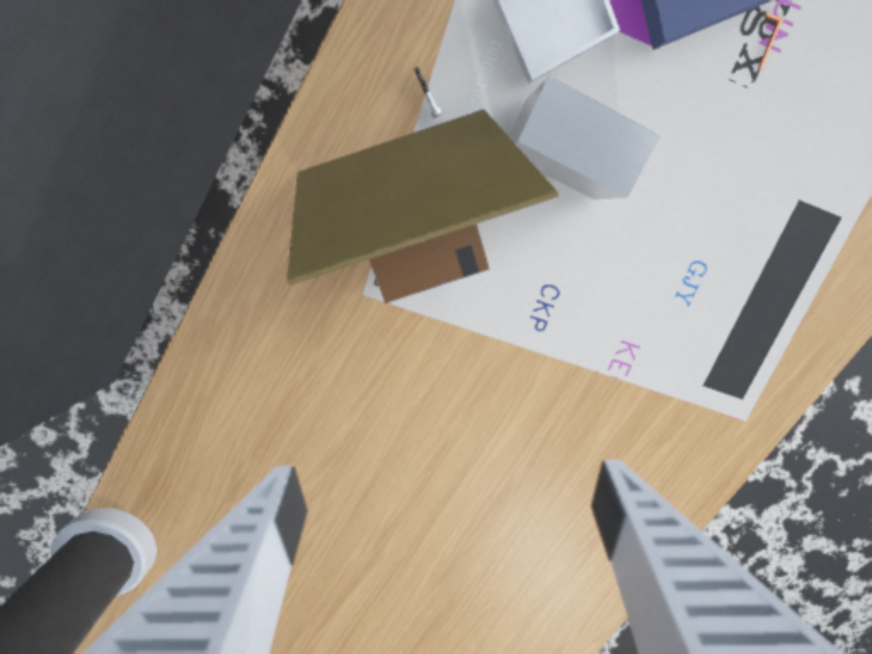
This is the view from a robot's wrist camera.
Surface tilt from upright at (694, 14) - 90°
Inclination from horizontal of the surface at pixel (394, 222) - 62°
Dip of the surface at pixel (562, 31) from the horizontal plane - 0°
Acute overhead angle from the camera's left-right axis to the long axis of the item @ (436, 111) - 63°
